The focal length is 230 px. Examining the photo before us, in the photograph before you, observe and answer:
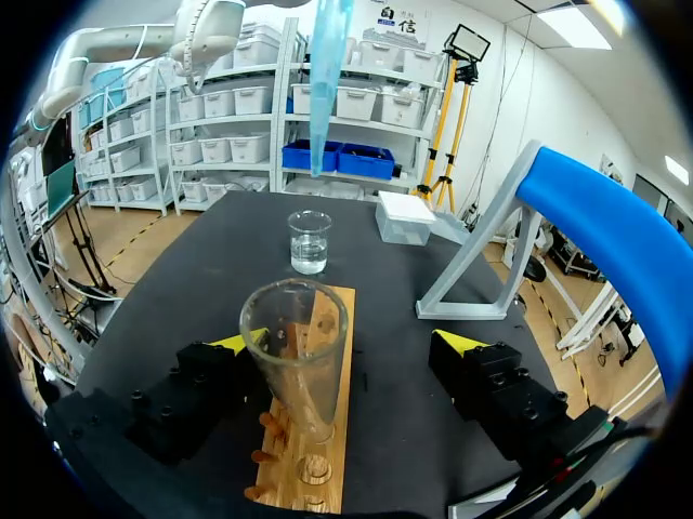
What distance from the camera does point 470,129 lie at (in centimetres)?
184.2

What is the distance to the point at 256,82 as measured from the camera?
1594mm

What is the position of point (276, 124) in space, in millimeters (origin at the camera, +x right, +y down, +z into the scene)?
(-561, -961, 1464)

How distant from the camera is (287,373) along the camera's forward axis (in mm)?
67

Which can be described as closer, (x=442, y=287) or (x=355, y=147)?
(x=442, y=287)

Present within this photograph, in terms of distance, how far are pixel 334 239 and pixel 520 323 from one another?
1.284 feet

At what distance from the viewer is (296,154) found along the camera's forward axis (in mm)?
1537

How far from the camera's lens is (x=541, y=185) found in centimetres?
15.9

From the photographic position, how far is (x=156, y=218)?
70.81 inches

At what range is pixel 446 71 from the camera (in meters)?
1.17

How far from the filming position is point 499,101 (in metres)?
1.61

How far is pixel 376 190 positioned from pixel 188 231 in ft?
6.35

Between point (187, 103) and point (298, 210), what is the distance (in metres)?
1.96

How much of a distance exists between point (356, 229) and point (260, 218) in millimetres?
219

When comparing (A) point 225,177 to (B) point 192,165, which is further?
(A) point 225,177

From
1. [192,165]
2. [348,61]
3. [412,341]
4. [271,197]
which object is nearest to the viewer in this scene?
[412,341]

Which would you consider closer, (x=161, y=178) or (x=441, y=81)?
(x=441, y=81)

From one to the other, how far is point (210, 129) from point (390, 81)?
1.88 meters

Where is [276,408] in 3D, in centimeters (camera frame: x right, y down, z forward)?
(-7.0, 14.6, 17.0)

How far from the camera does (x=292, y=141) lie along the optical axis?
1.89 m

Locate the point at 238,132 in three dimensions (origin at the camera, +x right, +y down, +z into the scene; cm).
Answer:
(-115.6, -123.5, 191.0)

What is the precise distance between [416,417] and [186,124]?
2.30 metres

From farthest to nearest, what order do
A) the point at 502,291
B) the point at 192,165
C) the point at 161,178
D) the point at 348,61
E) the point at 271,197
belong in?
1. the point at 161,178
2. the point at 192,165
3. the point at 348,61
4. the point at 271,197
5. the point at 502,291
